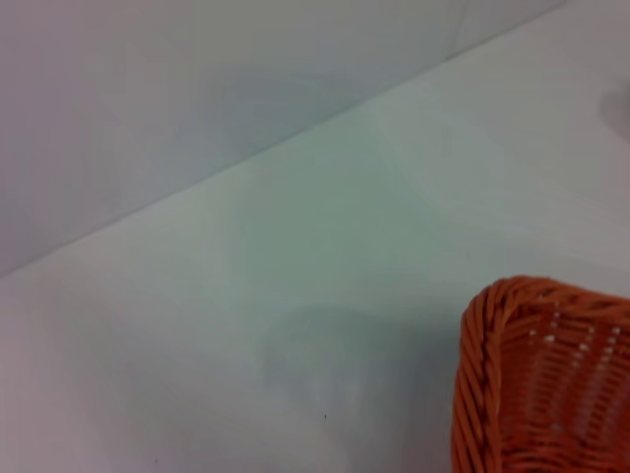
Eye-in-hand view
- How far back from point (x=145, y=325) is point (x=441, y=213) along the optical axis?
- 7.4 cm.
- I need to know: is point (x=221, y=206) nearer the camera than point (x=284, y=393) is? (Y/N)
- N.
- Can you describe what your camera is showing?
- A reddish-orange woven basket is partly in view at the lower right, on a plain pale surface with soft shadows.
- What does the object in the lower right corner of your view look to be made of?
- Woven wicker or a similar material
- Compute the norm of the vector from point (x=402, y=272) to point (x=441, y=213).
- 6.0 cm.
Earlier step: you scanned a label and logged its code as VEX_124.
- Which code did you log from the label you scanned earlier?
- The code I logged was VEX_124.
